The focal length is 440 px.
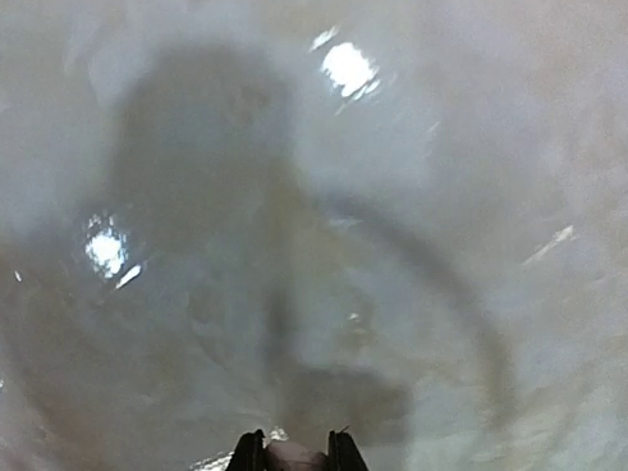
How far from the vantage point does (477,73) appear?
0.09m

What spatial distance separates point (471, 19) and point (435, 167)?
1.42 inches

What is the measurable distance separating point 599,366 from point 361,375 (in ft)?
0.28

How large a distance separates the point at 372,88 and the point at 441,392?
0.08 metres

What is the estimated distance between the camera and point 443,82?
92 mm

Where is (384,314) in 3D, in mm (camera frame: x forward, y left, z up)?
(107, -18, -20)

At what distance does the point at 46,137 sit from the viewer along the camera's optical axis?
0.288ft

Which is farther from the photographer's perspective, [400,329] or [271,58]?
[400,329]

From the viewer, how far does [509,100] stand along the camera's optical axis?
0.09 m

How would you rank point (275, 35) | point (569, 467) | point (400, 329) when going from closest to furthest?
point (275, 35)
point (400, 329)
point (569, 467)

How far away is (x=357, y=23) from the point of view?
0.09m

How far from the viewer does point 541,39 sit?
9.0 cm

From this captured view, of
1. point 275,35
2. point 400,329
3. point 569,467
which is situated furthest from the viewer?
point 569,467

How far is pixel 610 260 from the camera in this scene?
0.11 metres

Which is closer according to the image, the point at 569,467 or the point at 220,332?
the point at 220,332

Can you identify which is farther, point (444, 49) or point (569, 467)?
point (569, 467)

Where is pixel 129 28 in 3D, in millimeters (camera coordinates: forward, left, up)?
(83, 40, 46)

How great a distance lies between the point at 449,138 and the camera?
0.10m

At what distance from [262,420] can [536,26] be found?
126 mm

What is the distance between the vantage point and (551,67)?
0.303 ft

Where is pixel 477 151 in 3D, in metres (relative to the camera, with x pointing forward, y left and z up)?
(0.097, -0.039, 0.020)

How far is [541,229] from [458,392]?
0.05m

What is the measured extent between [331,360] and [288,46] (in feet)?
0.25
